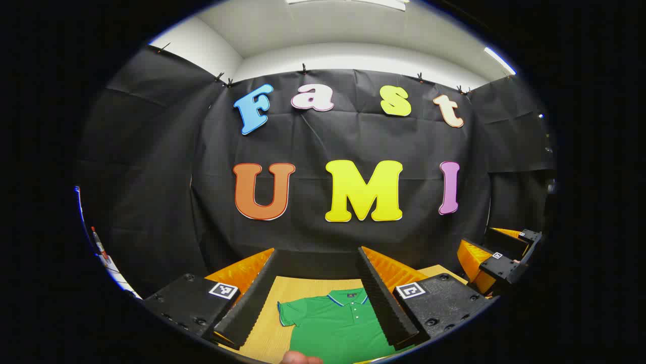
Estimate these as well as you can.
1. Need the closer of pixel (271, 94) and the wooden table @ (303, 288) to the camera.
the wooden table @ (303, 288)
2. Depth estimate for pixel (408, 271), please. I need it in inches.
3.6 in
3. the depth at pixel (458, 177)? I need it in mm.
592 mm
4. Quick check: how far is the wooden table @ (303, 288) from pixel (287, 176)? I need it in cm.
54.8 cm
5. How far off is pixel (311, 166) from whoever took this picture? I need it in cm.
68.8 cm
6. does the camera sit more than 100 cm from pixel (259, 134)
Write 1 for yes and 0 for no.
0
